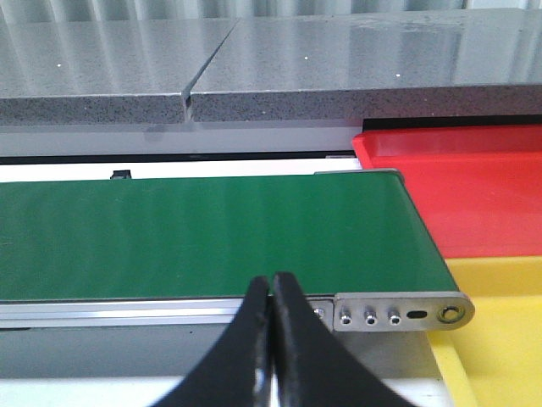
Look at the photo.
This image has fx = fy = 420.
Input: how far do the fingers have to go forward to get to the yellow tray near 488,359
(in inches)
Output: about 5.2 inches
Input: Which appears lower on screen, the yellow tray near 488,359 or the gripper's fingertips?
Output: the yellow tray near 488,359
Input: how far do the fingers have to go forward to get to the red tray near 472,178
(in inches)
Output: about 14.7 inches
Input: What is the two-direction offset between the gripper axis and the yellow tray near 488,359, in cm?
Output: 14.5 centimetres to the right and 13.5 centimetres down
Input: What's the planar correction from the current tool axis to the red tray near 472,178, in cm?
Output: 23.5 centimetres to the right and 8.6 centimetres down
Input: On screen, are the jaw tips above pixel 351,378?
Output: yes
